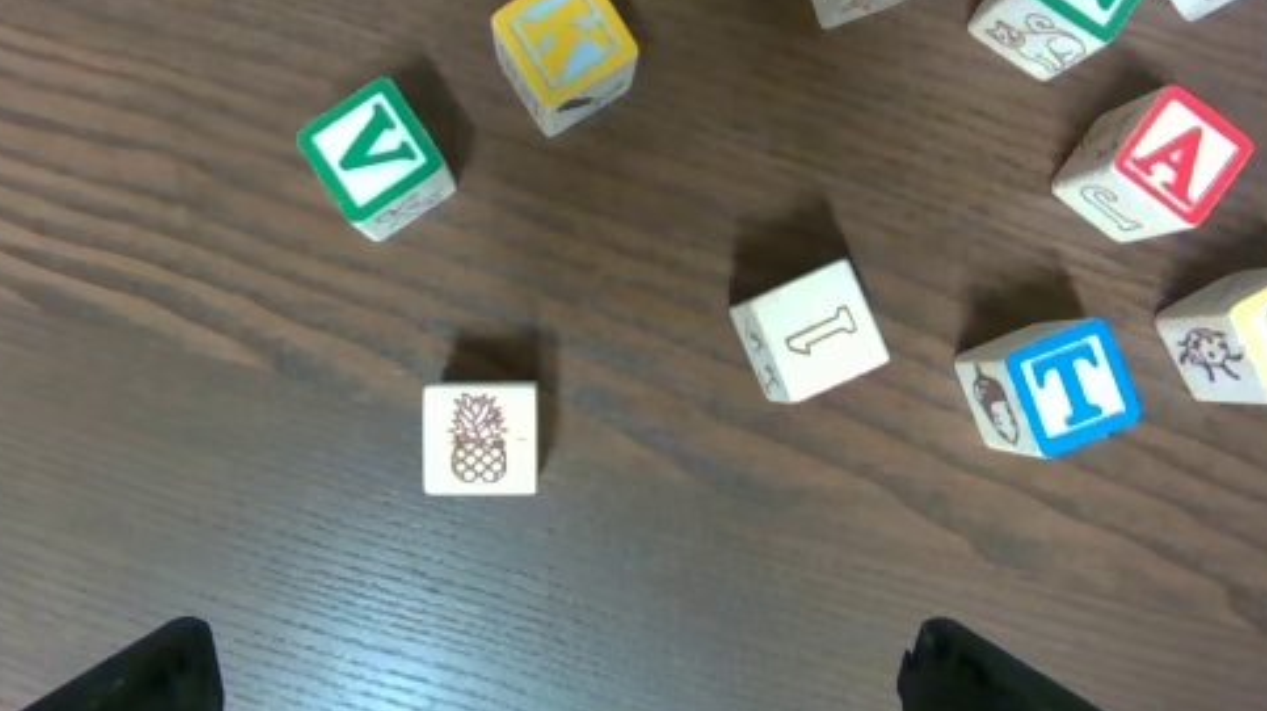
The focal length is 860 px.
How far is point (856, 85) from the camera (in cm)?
26.0
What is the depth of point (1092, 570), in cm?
25.9
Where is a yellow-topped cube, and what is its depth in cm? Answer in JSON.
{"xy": [1263, 334], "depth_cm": 22.9}
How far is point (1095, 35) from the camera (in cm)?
23.0
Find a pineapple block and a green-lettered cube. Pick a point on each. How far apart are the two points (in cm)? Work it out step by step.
Pineapple block: pixel (476, 413), depth: about 22.8 cm
Green-lettered cube: pixel (371, 148), depth: about 22.8 cm
Gap in the image plane: about 7.6 cm
Depth gap = 22.8 - 22.8 = 0.0 cm
Straight-line distance = sqrt(gap in the image plane^2 + depth gap^2) = sqrt(7.6^2 + 0.0^2) = 7.6 cm
